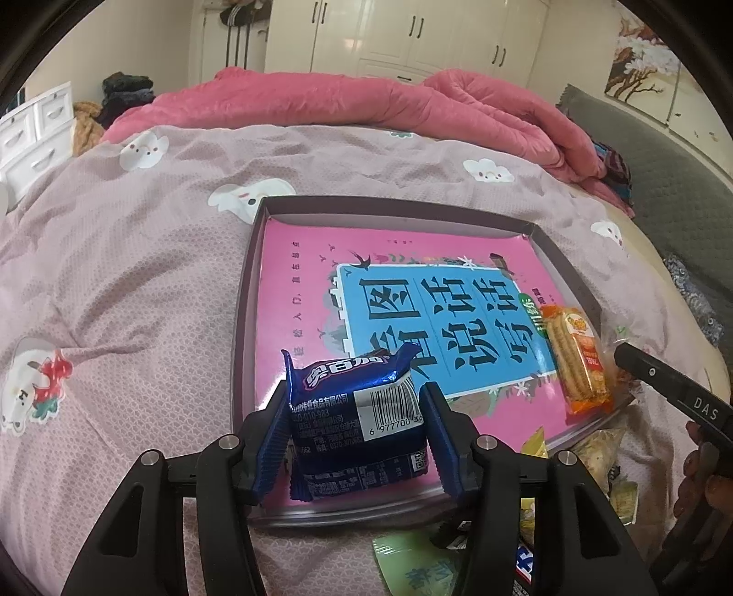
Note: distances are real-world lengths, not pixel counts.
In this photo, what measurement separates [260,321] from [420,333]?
4.09 inches

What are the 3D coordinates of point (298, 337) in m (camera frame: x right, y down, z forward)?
(-0.038, 0.014, 0.168)

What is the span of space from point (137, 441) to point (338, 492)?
107mm

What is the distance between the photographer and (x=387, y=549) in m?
0.095

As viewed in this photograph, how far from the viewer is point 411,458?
103 millimetres

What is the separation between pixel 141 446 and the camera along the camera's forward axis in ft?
0.328

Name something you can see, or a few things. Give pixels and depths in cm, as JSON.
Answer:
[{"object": "shallow box", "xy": [248, 294], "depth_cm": 15.8}, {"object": "pink book", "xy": [303, 275], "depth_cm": 20.0}, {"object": "dark blue snack packet", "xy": [354, 413], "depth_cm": 10.0}]

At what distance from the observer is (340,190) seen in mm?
289

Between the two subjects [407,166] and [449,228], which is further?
[407,166]

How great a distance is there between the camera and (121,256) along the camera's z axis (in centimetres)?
17.0

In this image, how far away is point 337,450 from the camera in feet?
0.327

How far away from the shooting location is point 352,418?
10.0cm

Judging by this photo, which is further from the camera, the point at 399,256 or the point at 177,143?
the point at 177,143

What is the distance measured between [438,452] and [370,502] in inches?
1.95

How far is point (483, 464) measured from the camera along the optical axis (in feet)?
0.214

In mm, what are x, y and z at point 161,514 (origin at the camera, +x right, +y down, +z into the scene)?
(-50, 50, 44)

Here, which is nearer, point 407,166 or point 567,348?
point 567,348

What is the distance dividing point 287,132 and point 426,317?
33.9 cm
